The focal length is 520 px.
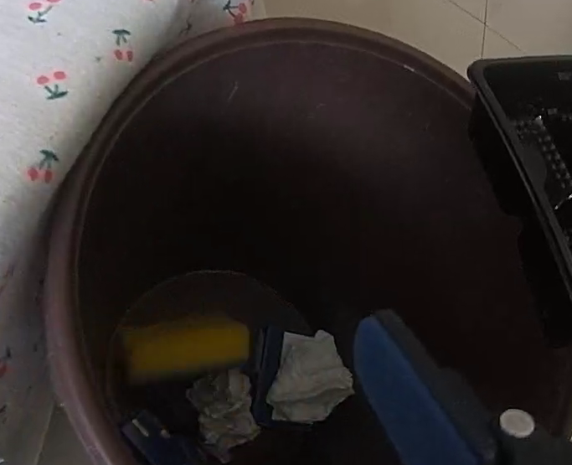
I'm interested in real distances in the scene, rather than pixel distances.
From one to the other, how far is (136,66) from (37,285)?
88mm

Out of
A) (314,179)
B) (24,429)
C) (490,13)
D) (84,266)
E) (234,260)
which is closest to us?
(84,266)

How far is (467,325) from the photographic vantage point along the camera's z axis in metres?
0.320

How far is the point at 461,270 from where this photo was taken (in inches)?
12.63

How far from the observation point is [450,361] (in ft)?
1.087

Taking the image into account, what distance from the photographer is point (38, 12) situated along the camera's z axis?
16.2 cm

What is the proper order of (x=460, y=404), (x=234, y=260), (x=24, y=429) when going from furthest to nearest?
(x=234, y=260) > (x=24, y=429) > (x=460, y=404)

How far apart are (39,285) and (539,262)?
0.175 meters

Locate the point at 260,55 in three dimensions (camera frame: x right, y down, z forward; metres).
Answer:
(-0.011, -0.086, 0.243)

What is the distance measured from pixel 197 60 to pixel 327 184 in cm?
15.4

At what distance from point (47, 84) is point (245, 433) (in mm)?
298

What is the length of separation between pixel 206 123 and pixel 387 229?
0.520ft

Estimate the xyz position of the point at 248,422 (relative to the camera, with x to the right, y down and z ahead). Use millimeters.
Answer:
(-22, 142, 368)

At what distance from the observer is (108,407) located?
0.146 metres

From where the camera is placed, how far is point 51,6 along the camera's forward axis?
0.165m

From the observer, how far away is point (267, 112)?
0.934 feet

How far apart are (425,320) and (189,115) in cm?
22.4

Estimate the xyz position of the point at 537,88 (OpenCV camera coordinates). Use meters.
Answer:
(0.113, -0.056, 0.200)

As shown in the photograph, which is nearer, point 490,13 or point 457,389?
point 457,389

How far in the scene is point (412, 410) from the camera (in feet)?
0.300

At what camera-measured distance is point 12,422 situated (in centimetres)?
18.7

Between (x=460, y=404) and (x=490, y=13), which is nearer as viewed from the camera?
(x=460, y=404)

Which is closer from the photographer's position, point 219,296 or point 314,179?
point 314,179
